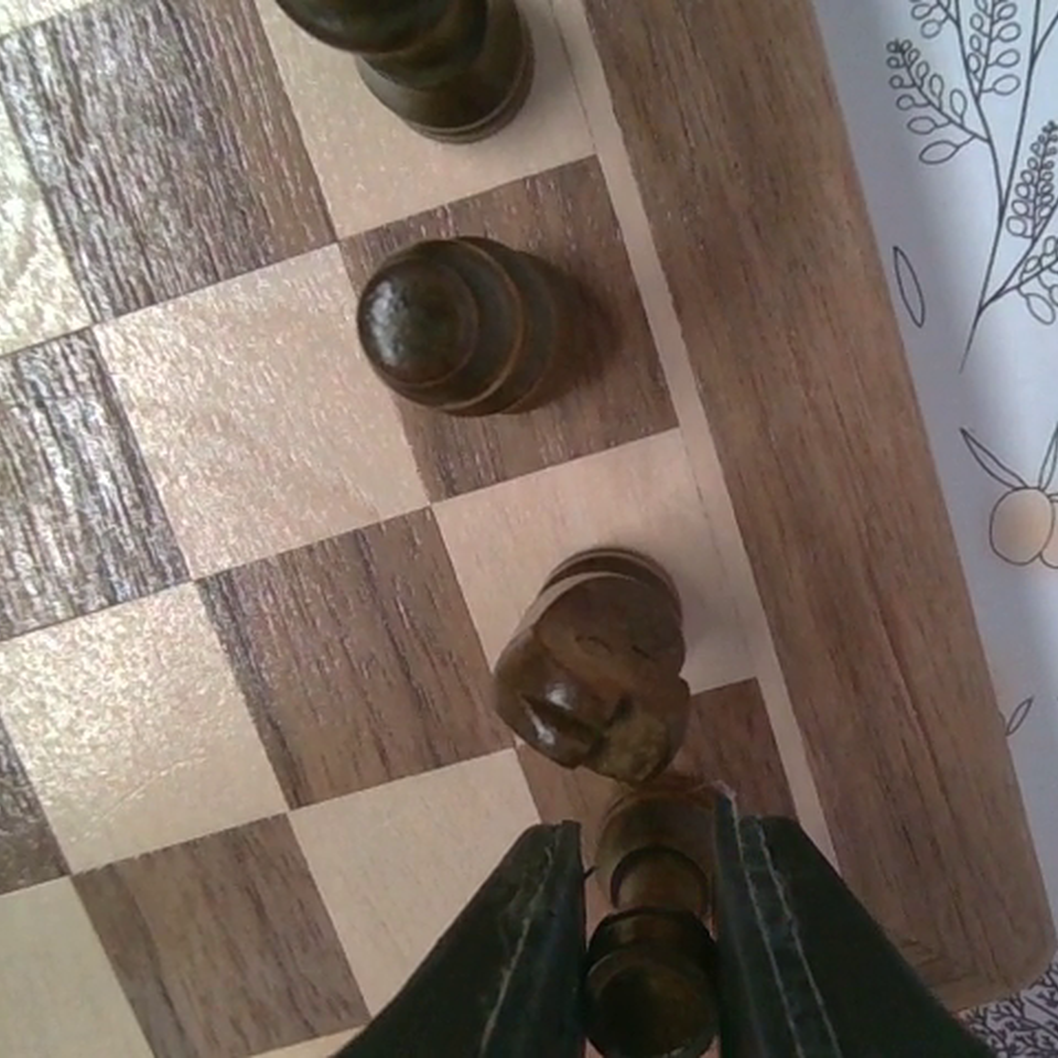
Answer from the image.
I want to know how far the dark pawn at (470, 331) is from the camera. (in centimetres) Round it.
7cm
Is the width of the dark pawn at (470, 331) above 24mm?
No
